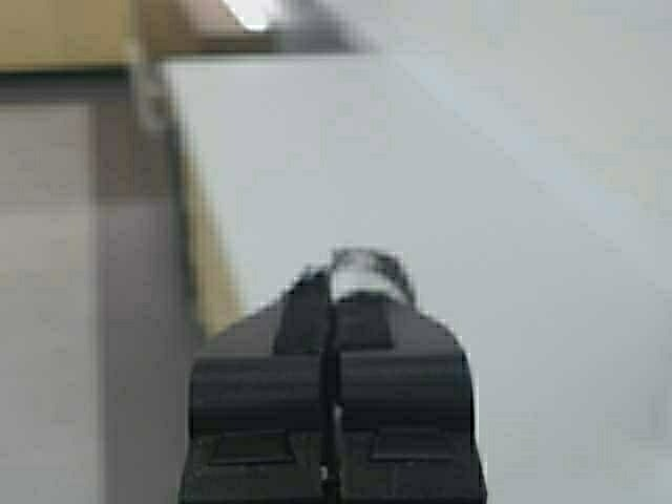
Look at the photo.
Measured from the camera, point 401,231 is 101.3 cm away.
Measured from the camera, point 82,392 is 168.6 cm away.
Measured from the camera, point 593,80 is 92.2 cm away.
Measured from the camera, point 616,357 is 79.5 cm away.
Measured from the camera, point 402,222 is 103.6 cm away.
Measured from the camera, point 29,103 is 311.8 cm away.
